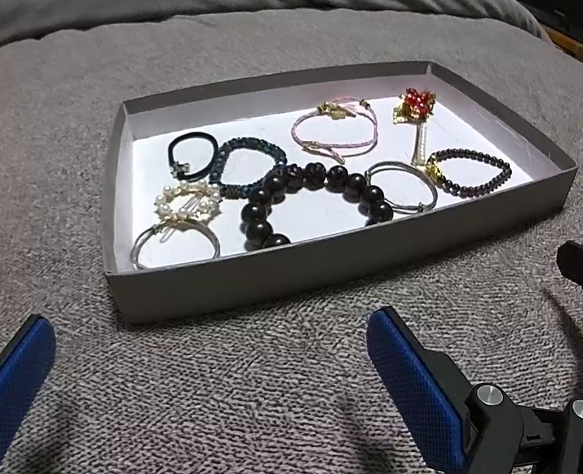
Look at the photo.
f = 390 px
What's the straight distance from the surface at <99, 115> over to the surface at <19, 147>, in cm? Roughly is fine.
approximately 8 cm

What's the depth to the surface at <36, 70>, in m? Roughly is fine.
approximately 0.42 m

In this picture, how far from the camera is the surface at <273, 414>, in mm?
approximately 135 mm

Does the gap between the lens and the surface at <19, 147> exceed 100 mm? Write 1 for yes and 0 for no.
1

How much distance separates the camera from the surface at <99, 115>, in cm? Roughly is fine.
approximately 32 cm

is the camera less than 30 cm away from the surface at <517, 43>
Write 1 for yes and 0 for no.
0

